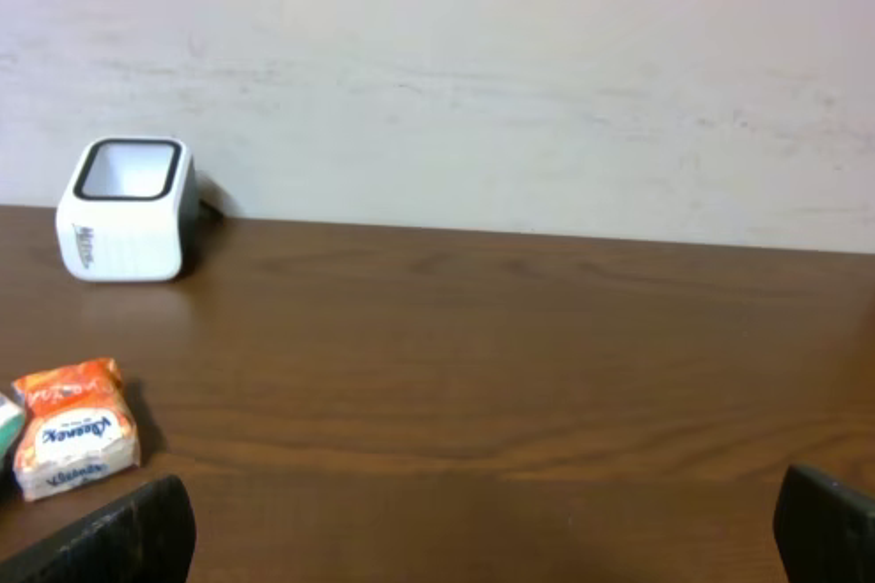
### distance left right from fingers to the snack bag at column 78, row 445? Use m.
Should be 0.194 m left.

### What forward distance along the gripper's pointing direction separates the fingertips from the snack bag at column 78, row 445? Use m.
Close to 0.155 m.

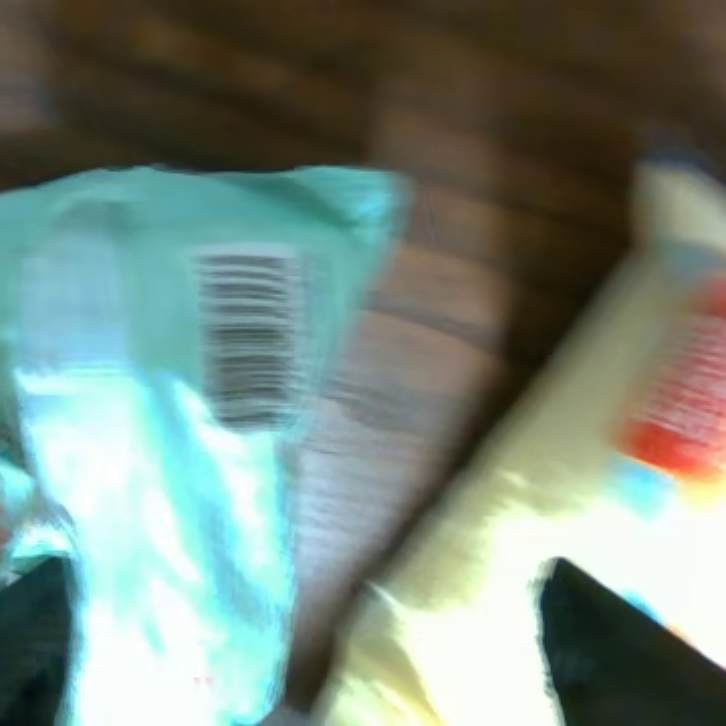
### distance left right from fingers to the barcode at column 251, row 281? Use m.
Should be 0.005 m left.

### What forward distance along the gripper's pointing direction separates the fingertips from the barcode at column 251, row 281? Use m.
Close to 0.008 m.

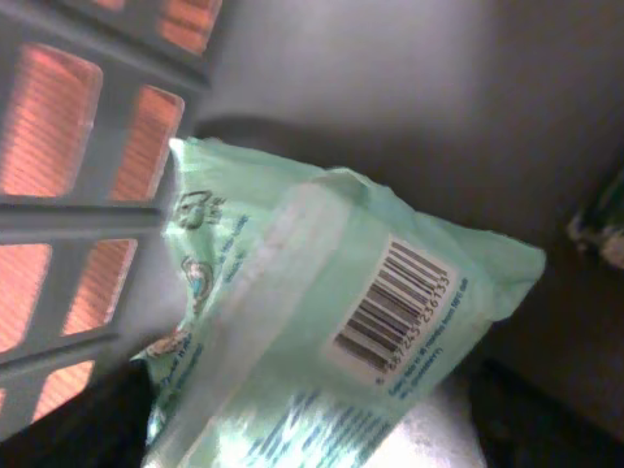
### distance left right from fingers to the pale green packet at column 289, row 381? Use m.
Should be 0.003 m left.

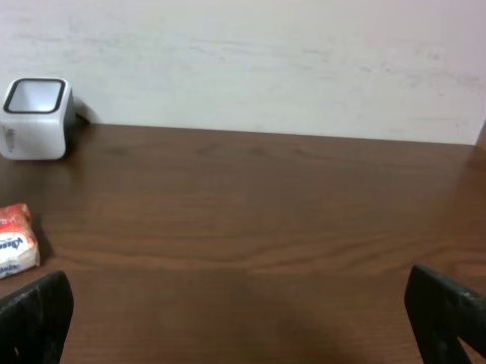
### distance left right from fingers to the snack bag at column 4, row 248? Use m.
Should be 0.197 m left.

